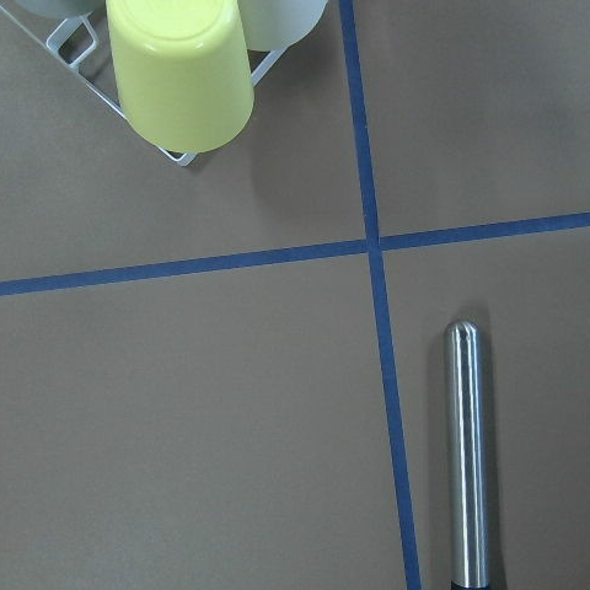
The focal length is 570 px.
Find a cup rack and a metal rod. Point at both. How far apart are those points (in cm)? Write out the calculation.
Cup rack: at (82, 27), depth ≈ 41.2 cm
Metal rod: at (461, 338), depth ≈ 38.4 cm
Offset across the image ≈ 34.8 cm
Depth offset = 41.2 − 38.4 = 2.8 cm
Distance = √(offset across the image² + depth offset²) = √(34.8² + 2.8²) = 34.9 cm
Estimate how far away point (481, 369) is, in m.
0.39
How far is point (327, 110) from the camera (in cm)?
40.8
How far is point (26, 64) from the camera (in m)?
0.42
